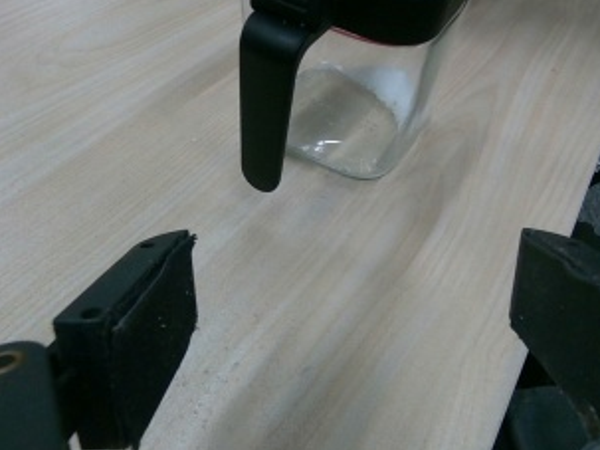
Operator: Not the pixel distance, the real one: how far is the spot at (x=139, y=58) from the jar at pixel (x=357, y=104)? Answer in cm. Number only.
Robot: 11.8
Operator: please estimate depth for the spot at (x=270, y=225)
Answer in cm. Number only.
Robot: 17.2
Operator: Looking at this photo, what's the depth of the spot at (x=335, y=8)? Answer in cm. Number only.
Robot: 12.0
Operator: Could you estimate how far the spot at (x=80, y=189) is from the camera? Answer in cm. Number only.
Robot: 17.8
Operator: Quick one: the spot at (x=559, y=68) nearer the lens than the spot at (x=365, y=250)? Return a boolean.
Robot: False
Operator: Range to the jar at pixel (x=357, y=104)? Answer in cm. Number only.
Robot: 21.5
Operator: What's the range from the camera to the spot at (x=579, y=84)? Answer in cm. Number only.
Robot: 24.1
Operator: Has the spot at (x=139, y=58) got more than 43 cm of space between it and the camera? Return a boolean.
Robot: False
